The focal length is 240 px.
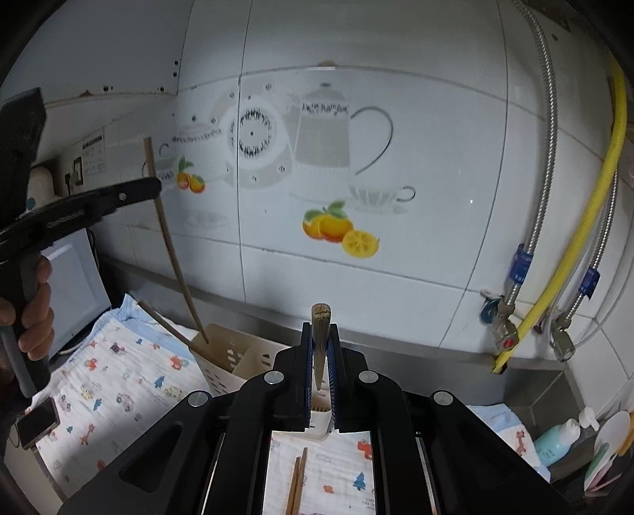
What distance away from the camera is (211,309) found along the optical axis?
408 millimetres

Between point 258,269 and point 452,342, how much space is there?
32.8 cm

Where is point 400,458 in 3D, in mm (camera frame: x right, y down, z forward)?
(20, 46, 44)

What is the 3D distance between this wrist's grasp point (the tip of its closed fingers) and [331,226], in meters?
0.20

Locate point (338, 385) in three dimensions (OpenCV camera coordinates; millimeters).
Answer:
(8, 40, 77)

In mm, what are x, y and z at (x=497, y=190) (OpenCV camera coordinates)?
(212, -93, 218)

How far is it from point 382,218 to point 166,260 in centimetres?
42.0

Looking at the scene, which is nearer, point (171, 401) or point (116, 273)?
point (171, 401)

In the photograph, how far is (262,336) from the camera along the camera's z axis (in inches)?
15.61

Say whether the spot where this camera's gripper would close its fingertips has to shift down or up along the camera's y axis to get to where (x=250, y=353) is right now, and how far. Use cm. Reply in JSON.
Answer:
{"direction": "down", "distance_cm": 7.7}

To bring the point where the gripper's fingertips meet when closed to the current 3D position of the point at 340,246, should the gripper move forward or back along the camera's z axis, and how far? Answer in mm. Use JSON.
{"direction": "forward", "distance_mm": 184}

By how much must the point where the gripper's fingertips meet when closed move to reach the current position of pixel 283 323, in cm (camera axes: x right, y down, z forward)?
(-5.3, 4.9, 24.8)

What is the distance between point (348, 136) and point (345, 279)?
186mm

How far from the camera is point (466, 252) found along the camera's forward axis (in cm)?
26.4

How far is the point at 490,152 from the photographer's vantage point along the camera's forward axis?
0.660 ft

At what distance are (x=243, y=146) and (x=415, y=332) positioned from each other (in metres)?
0.36

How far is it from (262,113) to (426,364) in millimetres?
425

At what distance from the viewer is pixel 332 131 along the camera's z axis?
0.25 meters

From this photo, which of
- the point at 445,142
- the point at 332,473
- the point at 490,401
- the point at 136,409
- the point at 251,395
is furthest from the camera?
the point at 490,401

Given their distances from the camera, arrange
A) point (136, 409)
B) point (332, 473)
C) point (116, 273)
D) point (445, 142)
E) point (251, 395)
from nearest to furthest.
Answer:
point (251, 395), point (445, 142), point (332, 473), point (136, 409), point (116, 273)

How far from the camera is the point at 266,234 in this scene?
33.8cm

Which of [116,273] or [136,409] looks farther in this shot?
[116,273]

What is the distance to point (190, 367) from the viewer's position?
1.298 ft

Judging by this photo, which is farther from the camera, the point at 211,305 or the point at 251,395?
the point at 211,305

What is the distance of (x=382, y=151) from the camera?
24.4 centimetres

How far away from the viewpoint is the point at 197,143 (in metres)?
0.30

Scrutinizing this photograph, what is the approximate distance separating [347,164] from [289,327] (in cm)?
25.0
